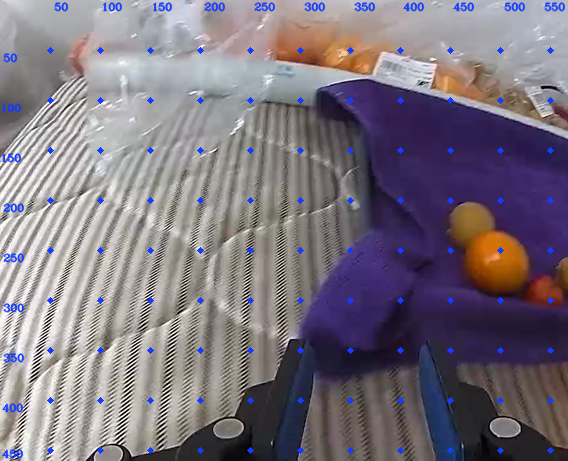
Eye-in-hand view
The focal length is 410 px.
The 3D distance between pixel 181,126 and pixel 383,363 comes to 21.5cm.
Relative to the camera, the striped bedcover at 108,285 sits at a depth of 18.3cm.
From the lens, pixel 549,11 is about 34.3cm away.
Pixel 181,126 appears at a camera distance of 28.4cm.
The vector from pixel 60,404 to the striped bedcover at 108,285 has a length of 6.2cm.
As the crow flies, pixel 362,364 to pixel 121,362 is 10.1cm.
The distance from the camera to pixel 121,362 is 15.5cm.
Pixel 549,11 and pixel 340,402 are 46.5cm apart.
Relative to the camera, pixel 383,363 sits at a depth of 16.3cm.
